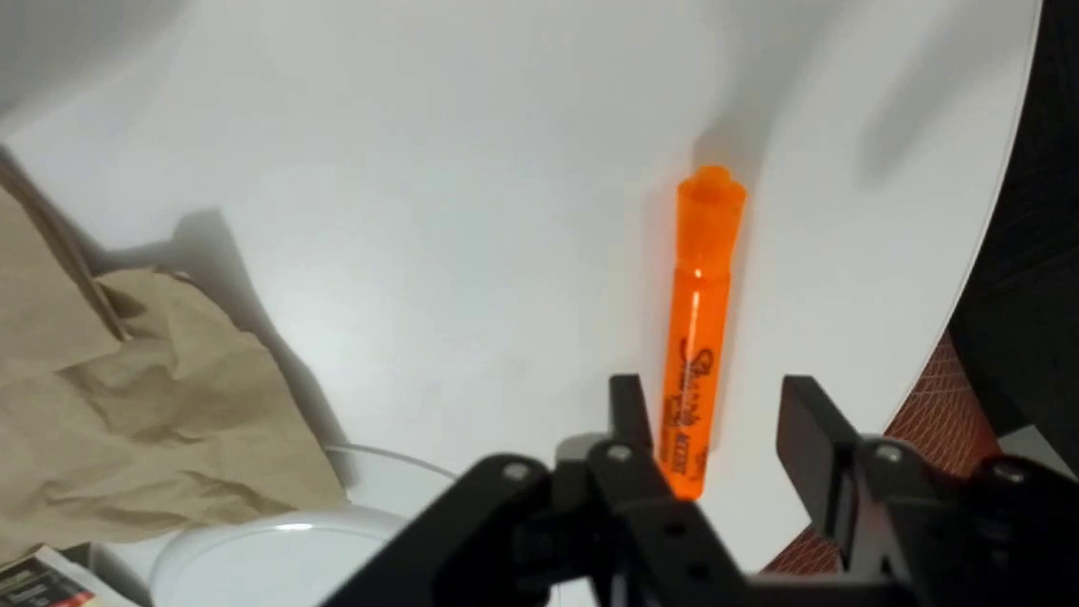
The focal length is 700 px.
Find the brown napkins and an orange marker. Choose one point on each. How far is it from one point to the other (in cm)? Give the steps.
Brown napkins: pixel (162, 409), depth ≈ 21.7 cm
Orange marker: pixel (701, 333), depth ≈ 20.1 cm
Gap across the image ≈ 16.7 cm
Depth gap = 21.7 − 20.1 = 1.6 cm
Total distance = √(gap across the image² + depth gap²) = √(16.7² + 1.6²) = 16.8 cm
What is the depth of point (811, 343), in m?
0.23
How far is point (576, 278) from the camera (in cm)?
20.8
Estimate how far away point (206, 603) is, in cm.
27.5
